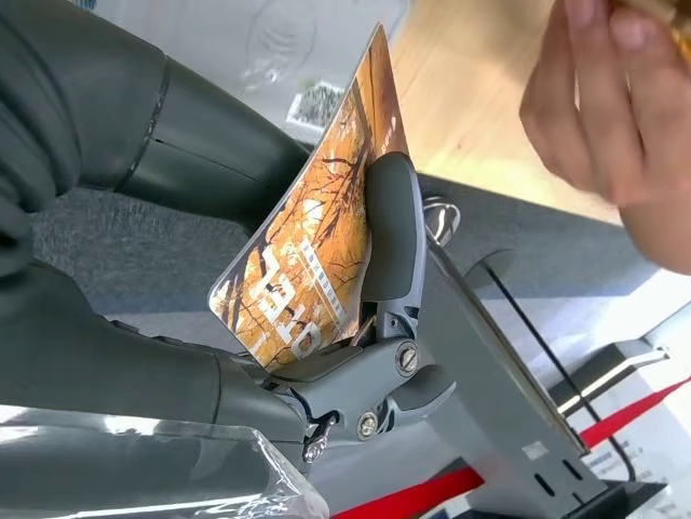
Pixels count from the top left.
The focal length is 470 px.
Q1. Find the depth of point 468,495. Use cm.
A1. ~96.6 cm

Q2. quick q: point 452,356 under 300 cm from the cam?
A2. Yes

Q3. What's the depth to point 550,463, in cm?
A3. ~87.2 cm

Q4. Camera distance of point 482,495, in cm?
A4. ~96.8 cm

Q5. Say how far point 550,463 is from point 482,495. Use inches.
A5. ~7.0 in

